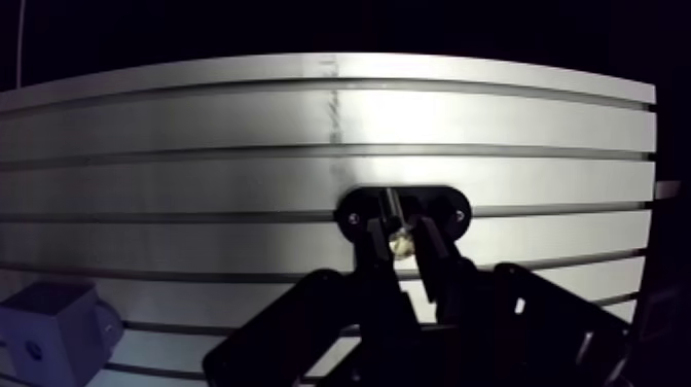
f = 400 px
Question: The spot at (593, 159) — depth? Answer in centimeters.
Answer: roughly 30.2 centimeters

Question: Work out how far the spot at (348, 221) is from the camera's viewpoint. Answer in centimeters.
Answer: roughly 29.3 centimeters

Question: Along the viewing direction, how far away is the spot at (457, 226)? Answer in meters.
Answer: roughly 0.289 meters

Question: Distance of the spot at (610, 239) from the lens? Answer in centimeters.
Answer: roughly 31.2 centimeters

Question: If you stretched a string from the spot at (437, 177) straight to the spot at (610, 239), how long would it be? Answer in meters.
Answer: roughly 0.198 meters

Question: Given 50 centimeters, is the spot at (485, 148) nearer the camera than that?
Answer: yes

